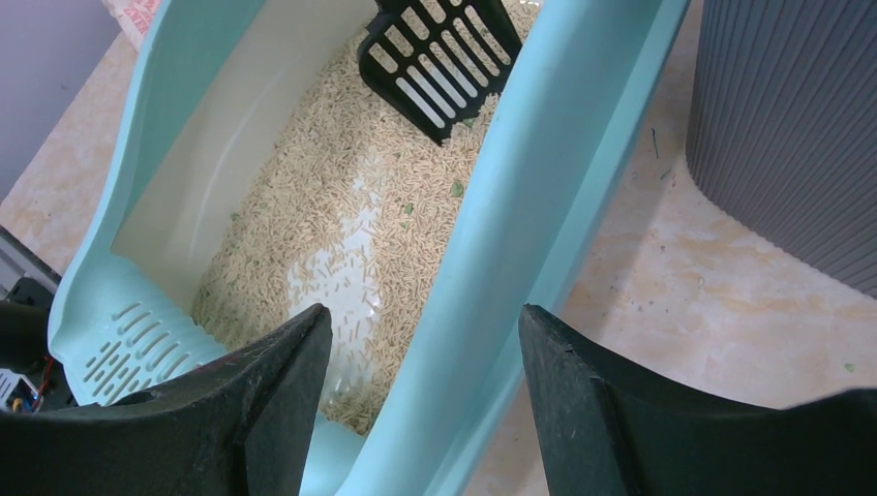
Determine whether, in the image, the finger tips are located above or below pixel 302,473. above
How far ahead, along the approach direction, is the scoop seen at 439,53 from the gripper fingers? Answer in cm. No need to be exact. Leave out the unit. 23
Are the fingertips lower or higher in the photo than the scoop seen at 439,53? lower
